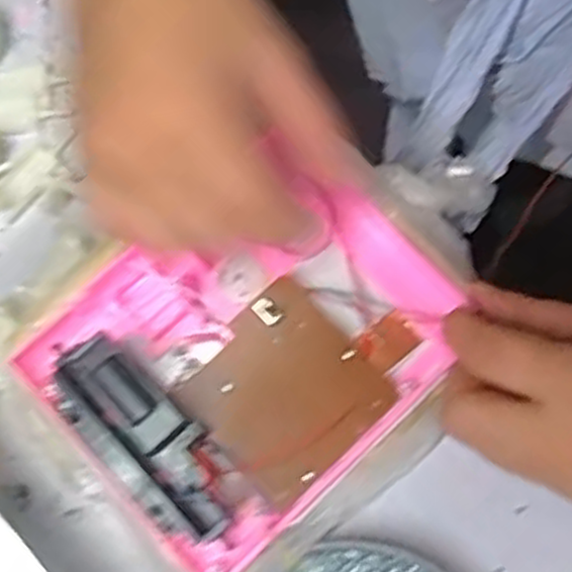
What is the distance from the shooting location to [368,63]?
0.449 metres

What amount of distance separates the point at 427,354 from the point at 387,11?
7.43 inches

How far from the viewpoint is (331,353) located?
344 millimetres

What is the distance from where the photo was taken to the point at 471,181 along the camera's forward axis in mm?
357

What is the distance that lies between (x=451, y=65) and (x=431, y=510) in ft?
0.660

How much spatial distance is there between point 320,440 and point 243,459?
0.111 feet

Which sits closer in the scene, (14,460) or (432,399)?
(432,399)

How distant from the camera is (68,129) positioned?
1.312 feet

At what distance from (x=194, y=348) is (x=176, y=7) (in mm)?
152

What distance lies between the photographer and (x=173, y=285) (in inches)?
13.92

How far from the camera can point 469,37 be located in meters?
0.323

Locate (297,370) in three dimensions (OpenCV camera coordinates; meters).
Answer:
(0.005, 0.037, 0.343)

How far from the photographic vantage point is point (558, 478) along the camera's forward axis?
1.020 ft

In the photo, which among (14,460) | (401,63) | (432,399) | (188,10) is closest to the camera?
(188,10)

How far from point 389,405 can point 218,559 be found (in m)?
0.095

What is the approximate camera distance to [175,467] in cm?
32.4

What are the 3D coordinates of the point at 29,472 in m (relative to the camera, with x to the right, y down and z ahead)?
(-0.120, 0.087, 0.372)

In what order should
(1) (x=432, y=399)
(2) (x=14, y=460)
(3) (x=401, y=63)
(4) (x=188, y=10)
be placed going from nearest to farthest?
1. (4) (x=188, y=10)
2. (1) (x=432, y=399)
3. (2) (x=14, y=460)
4. (3) (x=401, y=63)

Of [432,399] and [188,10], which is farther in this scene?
[432,399]

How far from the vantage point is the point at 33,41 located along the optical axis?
0.414 meters

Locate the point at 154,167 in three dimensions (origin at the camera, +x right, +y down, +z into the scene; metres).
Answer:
(-0.043, -0.039, 0.256)

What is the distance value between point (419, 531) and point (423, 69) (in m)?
0.225
